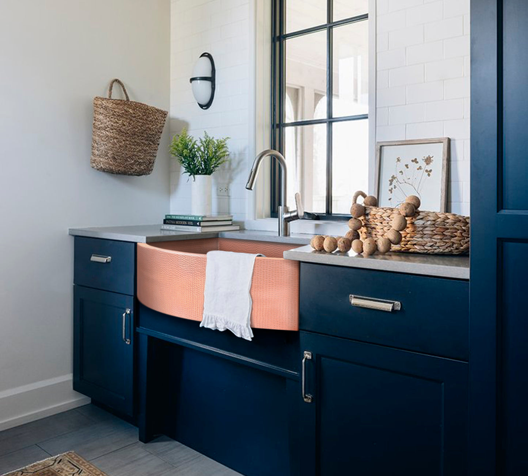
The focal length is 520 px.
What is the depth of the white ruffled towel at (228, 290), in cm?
185.5
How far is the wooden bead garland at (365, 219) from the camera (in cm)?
166.4
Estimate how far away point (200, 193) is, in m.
2.830
